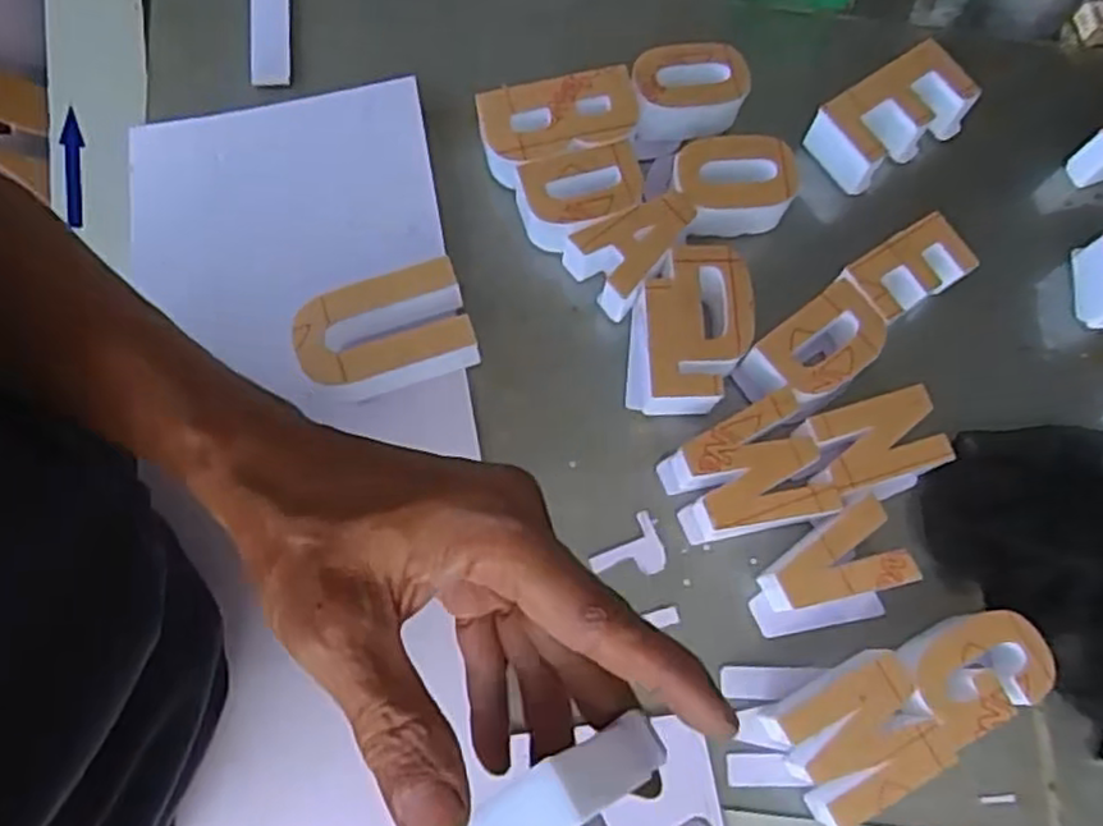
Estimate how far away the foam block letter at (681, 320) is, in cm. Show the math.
Edges: (689, 245), (689, 415)
Physical size: about 11.6 cm
Size in the image = 415 - 245 = 170 px
Focal length: about 850 px
Distance from the camera = focal length * physical size / size in the image = 850 * 11.6 / 170 = 58.0 cm
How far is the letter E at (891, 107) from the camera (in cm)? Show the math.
Edges: (817, 164), (964, 71)
Physical size: about 12.8 cm
Size in the image = sqrt((964 - 817)^2 + (164 - 71)^2) = 174 px
Distance from the camera = focal length * physical size / size in the image = 850 * 12.8 / 174 = 62.5 cm
